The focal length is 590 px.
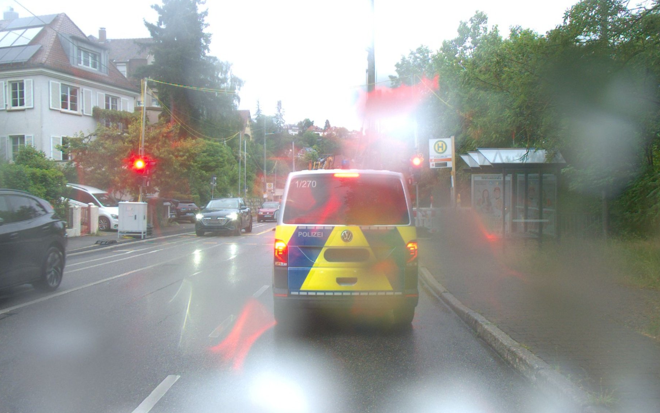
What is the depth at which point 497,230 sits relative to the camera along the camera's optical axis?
62.5ft

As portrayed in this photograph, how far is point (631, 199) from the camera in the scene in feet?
57.7

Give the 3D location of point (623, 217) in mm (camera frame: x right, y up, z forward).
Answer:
(10002, -378, 19973)

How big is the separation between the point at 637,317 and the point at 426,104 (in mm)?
26351

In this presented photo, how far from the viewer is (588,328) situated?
661 centimetres

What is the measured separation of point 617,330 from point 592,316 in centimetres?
91

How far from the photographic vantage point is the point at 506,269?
1276 centimetres

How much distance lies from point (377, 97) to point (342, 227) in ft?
171

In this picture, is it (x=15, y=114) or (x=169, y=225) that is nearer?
(x=169, y=225)

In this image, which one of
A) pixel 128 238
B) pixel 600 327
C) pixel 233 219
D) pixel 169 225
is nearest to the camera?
pixel 600 327

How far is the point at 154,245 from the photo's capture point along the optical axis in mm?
20249

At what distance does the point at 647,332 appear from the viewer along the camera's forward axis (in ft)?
20.9

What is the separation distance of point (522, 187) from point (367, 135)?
130ft

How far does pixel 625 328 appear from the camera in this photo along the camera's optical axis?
259 inches

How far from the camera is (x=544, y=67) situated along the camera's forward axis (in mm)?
12819

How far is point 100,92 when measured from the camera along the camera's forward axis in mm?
38141

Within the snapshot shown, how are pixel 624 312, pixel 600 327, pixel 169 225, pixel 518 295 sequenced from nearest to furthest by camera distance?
pixel 600 327, pixel 624 312, pixel 518 295, pixel 169 225

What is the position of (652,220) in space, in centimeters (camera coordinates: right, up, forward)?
(1047, -43, 1900)

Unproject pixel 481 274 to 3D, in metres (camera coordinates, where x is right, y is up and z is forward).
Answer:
(3.07, -1.32, 11.89)

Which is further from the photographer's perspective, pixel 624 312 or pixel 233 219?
pixel 233 219

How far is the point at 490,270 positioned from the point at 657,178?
9.79m

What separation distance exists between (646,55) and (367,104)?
47.0m
